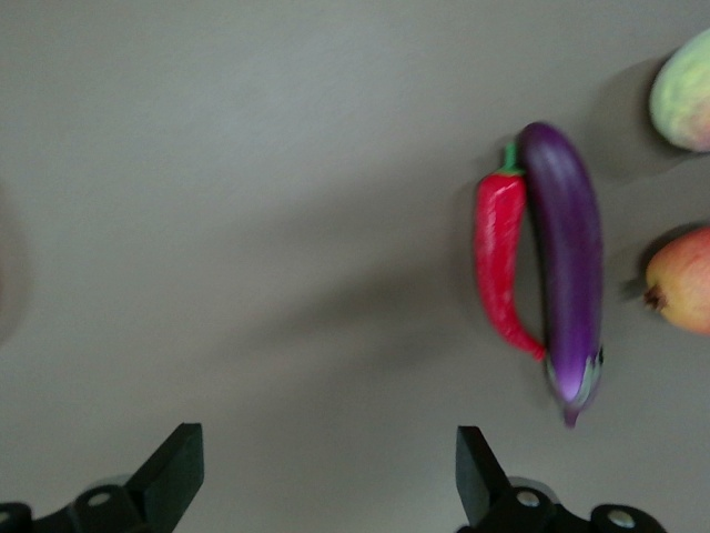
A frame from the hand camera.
### In a left-to-right scan of the image, is the eggplant met before or after the midpoint?
After.

### To slide the eggplant to the nearest side edge of the photo, which way should it move, right or left?
Right.

